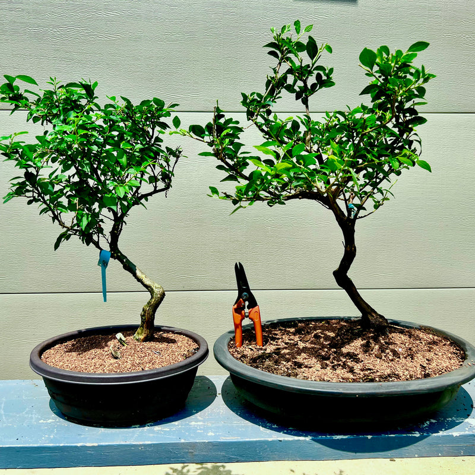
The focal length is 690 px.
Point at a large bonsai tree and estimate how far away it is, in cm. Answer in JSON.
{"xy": [325, 144], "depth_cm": 145.6}
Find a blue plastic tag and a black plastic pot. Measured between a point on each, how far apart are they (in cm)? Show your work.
Blue plastic tag: at (103, 269), depth ≈ 157.8 cm
Black plastic pot: at (119, 387), depth ≈ 140.3 cm
Offset in the image plane ≈ 24.2 cm
Depth offset = 157.8 - 140.3 = 17.5 cm
Distance = √(offset in the image plane² + depth offset²) = √(24.2² + 17.5²) = 29.9 cm
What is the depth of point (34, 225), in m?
1.83
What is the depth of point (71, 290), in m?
1.85
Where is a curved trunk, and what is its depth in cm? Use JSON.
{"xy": [348, 283], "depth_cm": 161.8}
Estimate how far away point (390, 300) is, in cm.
190.7
